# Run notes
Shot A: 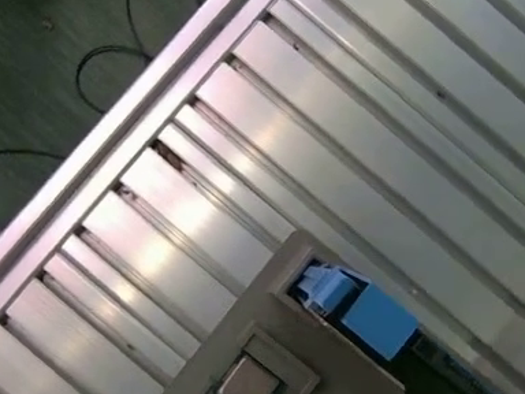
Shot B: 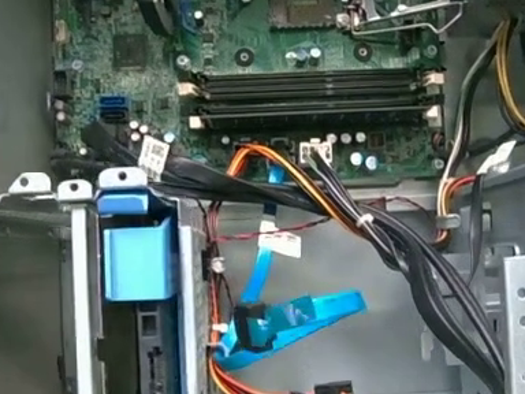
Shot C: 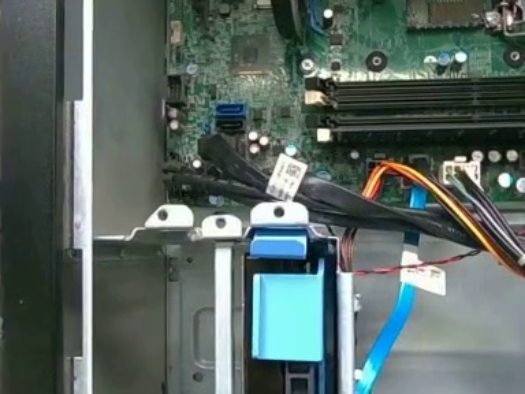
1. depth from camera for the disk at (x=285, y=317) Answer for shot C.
Around 16.1 cm
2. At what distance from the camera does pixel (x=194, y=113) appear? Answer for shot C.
Around 31.6 cm
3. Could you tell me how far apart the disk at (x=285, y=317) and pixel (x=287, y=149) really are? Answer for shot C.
Around 15.3 cm
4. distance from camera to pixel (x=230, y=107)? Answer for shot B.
Around 33.5 cm
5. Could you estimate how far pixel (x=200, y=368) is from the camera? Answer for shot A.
Around 35.9 cm
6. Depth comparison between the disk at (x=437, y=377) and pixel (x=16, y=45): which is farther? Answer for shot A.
Pixel (x=16, y=45)
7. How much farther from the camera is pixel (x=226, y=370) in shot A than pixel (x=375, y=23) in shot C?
4.7 cm
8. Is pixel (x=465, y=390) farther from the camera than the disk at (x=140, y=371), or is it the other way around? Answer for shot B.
Pixel (x=465, y=390)
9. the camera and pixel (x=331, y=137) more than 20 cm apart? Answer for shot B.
Yep
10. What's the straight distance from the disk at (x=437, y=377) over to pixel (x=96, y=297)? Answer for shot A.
Around 24.3 cm
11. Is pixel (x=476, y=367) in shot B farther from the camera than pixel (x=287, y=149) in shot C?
Nope
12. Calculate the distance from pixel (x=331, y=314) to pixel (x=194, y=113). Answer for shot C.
Around 17.8 cm
